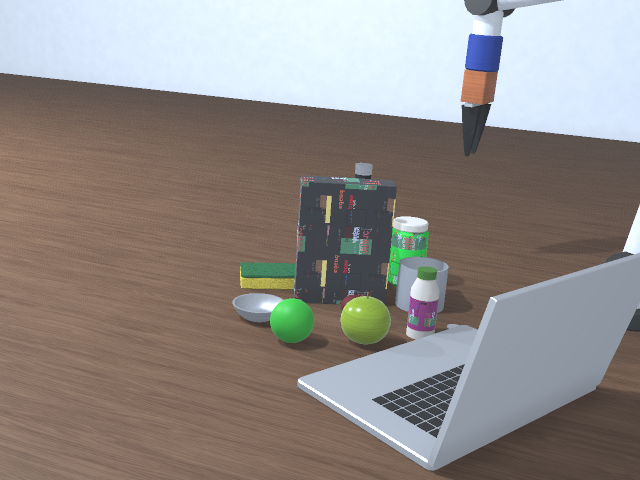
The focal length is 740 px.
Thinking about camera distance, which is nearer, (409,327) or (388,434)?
(388,434)

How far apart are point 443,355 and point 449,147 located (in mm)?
2160

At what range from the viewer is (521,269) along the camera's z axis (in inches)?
60.73

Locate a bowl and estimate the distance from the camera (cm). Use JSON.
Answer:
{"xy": [256, 305], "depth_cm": 122.3}

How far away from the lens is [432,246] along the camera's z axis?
1663mm

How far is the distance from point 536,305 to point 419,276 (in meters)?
0.38

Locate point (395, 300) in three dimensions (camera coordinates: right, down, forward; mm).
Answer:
(133, 107, 1299)

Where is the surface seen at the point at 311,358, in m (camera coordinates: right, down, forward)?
(-0.012, 0.171, 1.064)

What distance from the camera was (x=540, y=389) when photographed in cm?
89.5

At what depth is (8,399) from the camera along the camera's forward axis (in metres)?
0.90

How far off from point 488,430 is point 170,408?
38.3 cm

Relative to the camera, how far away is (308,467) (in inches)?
31.59

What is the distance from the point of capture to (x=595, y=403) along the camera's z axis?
990 millimetres

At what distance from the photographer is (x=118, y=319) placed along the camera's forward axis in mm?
1152

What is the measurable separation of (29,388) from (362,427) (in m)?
0.42

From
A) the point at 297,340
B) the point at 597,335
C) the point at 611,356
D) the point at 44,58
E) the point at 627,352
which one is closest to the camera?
the point at 597,335

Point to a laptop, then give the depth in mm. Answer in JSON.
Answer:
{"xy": [502, 371], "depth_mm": 797}

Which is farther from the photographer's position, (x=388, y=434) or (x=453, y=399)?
(x=388, y=434)

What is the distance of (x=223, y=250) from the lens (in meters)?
1.53
